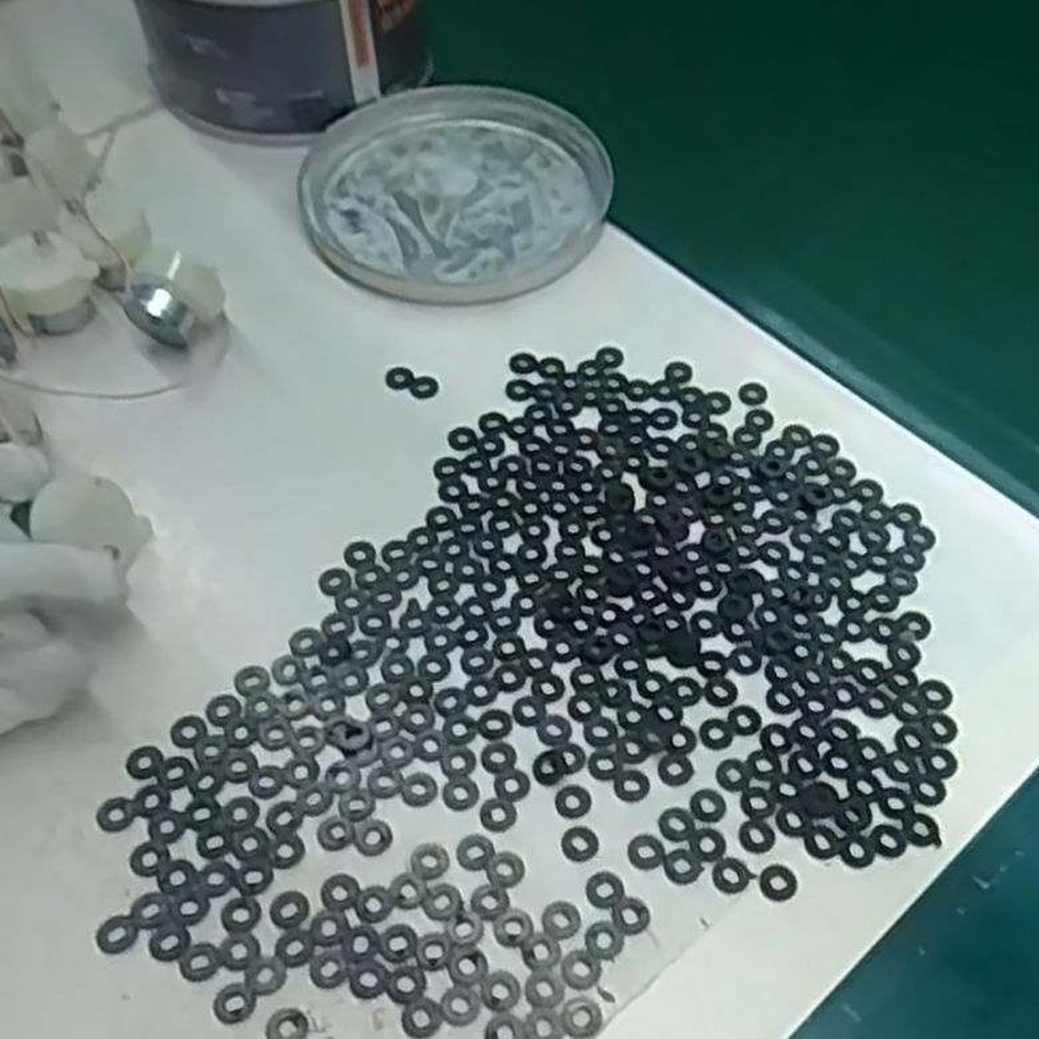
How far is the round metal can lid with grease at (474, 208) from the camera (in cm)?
45.8
